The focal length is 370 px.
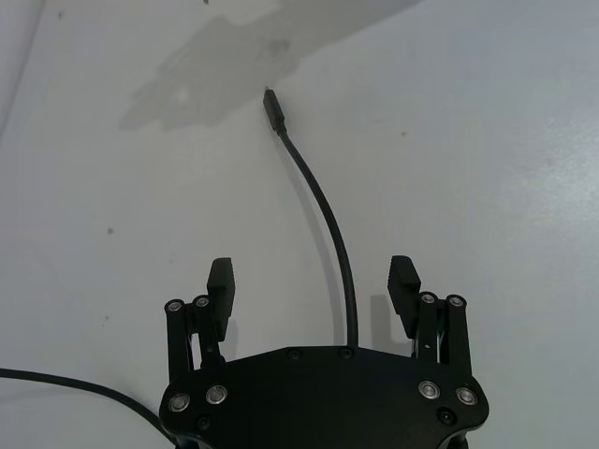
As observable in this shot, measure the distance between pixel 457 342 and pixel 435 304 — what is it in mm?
18

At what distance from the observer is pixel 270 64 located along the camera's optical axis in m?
0.278

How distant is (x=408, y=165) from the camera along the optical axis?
217 millimetres

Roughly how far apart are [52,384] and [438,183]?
265 millimetres

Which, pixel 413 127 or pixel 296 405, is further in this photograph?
pixel 413 127

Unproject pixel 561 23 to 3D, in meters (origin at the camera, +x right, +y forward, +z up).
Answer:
(0.169, 0.235, 0.130)

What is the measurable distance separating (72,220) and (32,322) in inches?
2.98

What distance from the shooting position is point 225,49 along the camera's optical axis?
29.7 centimetres

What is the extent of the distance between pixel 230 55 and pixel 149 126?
86 millimetres

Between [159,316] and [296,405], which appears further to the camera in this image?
[159,316]

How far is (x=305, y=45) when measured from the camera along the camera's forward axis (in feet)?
0.911

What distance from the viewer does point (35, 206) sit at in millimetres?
293

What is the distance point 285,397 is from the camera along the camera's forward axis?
0.103 metres

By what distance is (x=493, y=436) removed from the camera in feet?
0.506

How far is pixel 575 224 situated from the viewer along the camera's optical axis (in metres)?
0.182

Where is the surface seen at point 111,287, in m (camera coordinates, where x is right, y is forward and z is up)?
(-0.123, 0.241, -0.040)

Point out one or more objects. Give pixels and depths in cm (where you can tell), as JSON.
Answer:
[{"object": "cable", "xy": [324, 206]}, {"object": "plug", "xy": [272, 101], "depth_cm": 25.1}]

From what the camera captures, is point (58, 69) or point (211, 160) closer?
point (211, 160)
